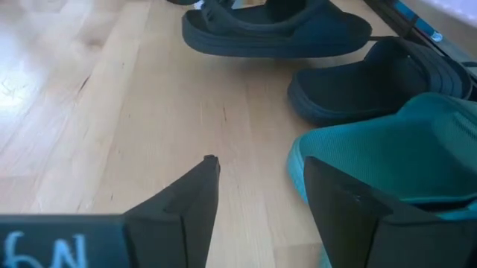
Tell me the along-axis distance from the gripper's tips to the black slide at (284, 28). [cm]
18.5 centimetres
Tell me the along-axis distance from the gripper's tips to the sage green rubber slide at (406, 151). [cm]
10.6 centimetres
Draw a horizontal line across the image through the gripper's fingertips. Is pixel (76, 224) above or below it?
below
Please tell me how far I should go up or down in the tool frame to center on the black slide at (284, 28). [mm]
up: 70 millimetres
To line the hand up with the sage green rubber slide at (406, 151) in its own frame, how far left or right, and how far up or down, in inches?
right: 5.7 inches and down: 1.5 inches
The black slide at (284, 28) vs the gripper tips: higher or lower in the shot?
higher
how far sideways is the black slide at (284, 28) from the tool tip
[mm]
right: 39 millimetres
